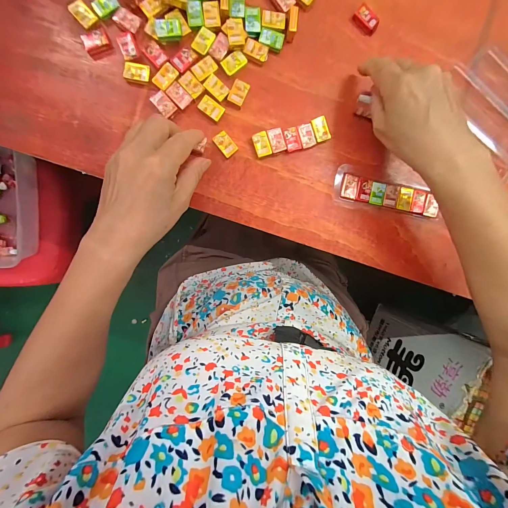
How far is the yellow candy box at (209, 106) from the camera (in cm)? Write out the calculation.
Edge pixels: (200, 100), (221, 116)
True size ≈ 2.9 cm
Size in pixels = √((221 − 200)² + (116 − 100)²) = 26 px
Focal length ≈ 270 px
Distance from the camera = focal length × true size ÷ size in pixels = 270 × 2.9 ÷ 26 = 30.1 cm
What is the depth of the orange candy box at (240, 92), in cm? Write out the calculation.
Edge pixels: (244, 81), (233, 104)
True size ≈ 2.7 cm
Size in pixels = √((244 − 233)² + (104 − 81)²) = 25 px
Distance from the camera = focal length × true size ÷ size in pixels = 270 × 2.7 ÷ 25 = 29.2 cm
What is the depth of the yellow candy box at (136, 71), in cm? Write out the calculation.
Edge pixels: (123, 70), (150, 75)
True size ≈ 2.9 cm
Size in pixels = √((150 − 123)² + (75 − 70)²) = 27 px
Distance from the camera = focal length × true size ÷ size in pixels = 270 × 2.9 ÷ 27 = 29.0 cm
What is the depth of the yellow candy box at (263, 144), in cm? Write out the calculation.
Edge pixels: (257, 132), (265, 157)
True size ≈ 2.8 cm
Size in pixels = √((265 − 257)² + (157 − 132)²) = 26 px
Distance from the camera = focal length × true size ÷ size in pixels = 270 × 2.8 ÷ 26 = 29.1 cm
